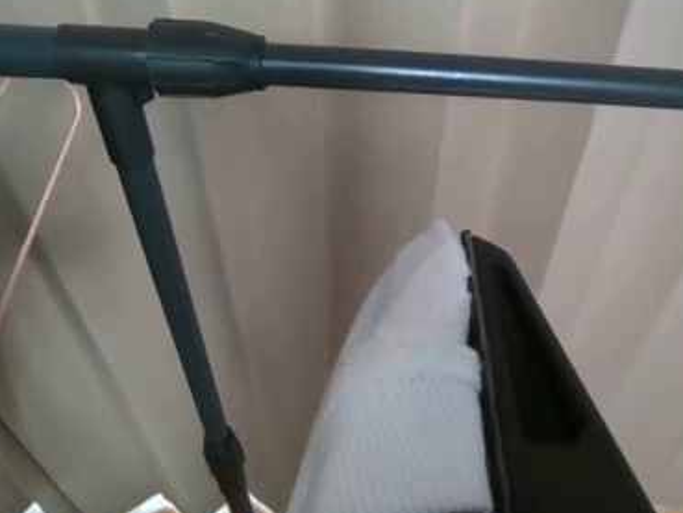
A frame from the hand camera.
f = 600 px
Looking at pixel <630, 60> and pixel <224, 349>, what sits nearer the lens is pixel <630, 60>.
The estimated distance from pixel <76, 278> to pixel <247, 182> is 27.4 cm.
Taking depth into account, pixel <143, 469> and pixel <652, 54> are 118.5 cm apart.
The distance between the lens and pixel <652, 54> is 54.6 cm.
